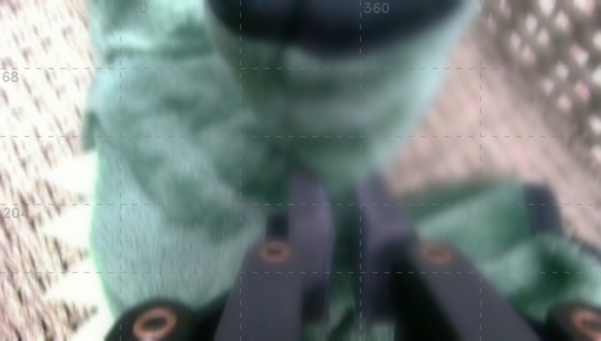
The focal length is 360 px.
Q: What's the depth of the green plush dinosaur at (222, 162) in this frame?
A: roughly 13.1 centimetres
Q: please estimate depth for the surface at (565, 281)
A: roughly 8.7 centimetres
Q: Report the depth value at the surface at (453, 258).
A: roughly 6.9 centimetres
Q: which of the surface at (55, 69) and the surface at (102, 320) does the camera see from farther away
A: the surface at (55, 69)
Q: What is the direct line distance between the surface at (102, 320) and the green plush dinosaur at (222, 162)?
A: roughly 8.4 centimetres
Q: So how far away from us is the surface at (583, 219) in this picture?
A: roughly 14.5 centimetres
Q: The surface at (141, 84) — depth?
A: roughly 15.0 centimetres
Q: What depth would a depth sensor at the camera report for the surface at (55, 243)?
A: roughly 15.5 centimetres
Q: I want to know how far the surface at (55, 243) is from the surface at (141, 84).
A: roughly 7.8 centimetres
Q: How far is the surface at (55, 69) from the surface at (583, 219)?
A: roughly 24.4 centimetres
